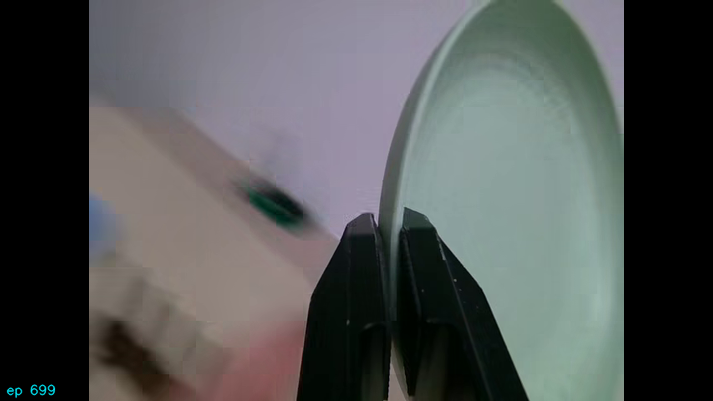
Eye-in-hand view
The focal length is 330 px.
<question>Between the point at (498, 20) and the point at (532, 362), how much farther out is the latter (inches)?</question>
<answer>~1.1 inches</answer>
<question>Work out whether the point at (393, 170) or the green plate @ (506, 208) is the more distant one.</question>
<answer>the green plate @ (506, 208)</answer>
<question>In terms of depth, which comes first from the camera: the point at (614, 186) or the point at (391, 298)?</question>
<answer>the point at (391, 298)</answer>
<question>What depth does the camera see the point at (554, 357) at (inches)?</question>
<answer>~6.2 inches</answer>
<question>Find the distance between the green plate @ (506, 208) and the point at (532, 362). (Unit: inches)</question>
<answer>~2.9 inches</answer>
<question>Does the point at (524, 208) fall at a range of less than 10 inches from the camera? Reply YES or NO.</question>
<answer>YES</answer>
